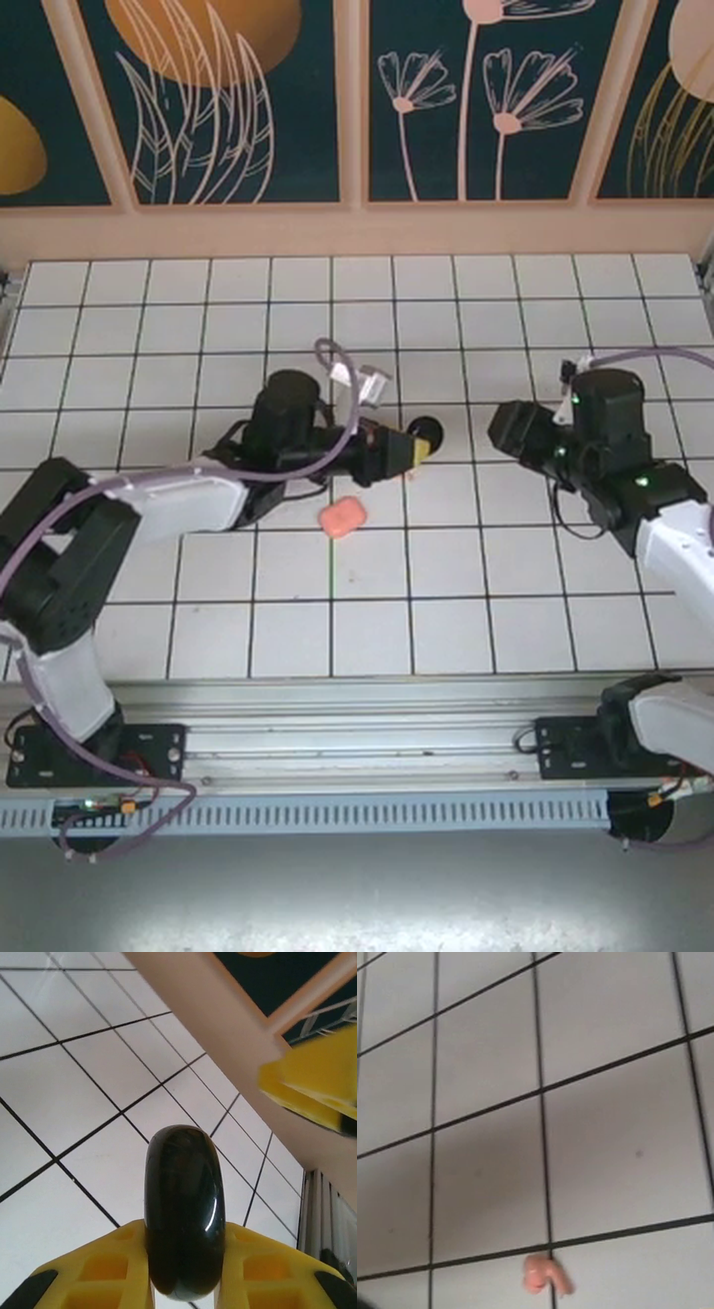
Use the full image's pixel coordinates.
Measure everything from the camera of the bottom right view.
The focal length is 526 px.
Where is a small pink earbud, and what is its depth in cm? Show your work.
Pixel: (547, 1273)
Edges: (525, 1273), (567, 1276)
Apparent size = sqrt((567 - 525)^2 + (1276 - 1273)^2) = 42 px
Physical size: about 2.4 cm
Distance = focal length * physical size / apparent size = 526 * 2.4 / 42 = 30.1 cm
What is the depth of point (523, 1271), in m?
0.313
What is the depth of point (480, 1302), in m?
0.325
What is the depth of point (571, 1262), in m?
0.296
